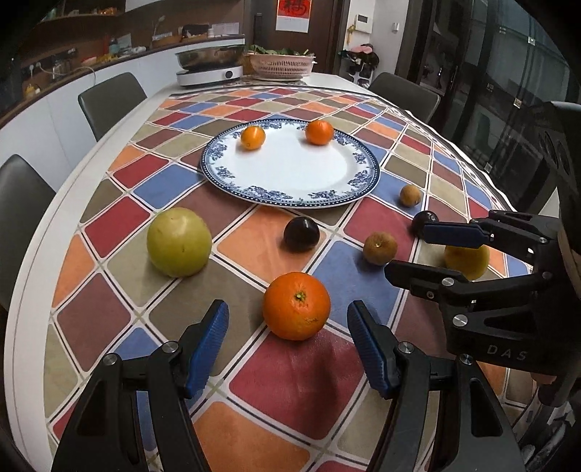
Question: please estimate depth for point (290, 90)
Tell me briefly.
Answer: Roughly 52.9 centimetres.

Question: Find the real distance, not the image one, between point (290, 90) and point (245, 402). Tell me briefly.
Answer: Roughly 68.7 centimetres.

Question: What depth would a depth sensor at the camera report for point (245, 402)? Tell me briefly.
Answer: The camera is 10.6 centimetres from point (245, 402).

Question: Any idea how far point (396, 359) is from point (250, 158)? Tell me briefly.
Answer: About 25.2 centimetres.

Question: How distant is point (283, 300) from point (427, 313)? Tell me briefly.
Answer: I'd say 12.0 centimetres.

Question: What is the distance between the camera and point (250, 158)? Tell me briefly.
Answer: Its depth is about 25.3 centimetres.

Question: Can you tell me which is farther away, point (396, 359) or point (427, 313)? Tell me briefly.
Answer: I'd go with point (427, 313).

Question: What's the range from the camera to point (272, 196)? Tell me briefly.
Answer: The camera is 19.8 centimetres from point (272, 196).

